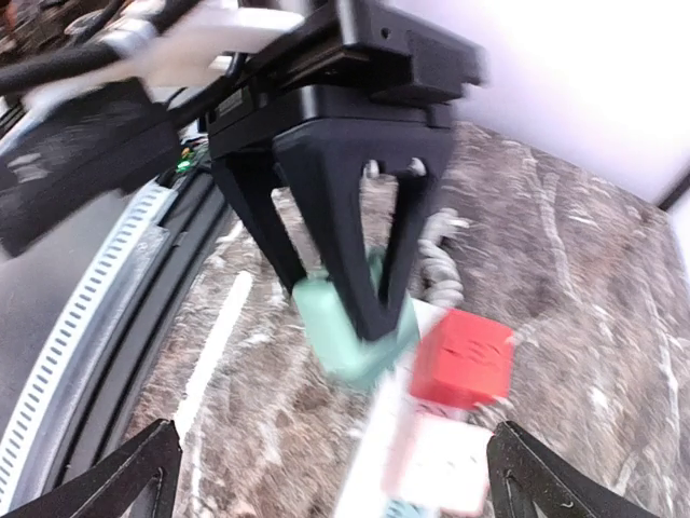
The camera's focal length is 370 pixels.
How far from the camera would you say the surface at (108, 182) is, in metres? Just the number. 0.063
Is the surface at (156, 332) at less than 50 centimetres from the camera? yes
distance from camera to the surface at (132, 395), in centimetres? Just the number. 28.8
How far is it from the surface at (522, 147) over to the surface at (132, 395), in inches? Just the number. 24.7
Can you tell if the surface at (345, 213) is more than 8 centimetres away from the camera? yes
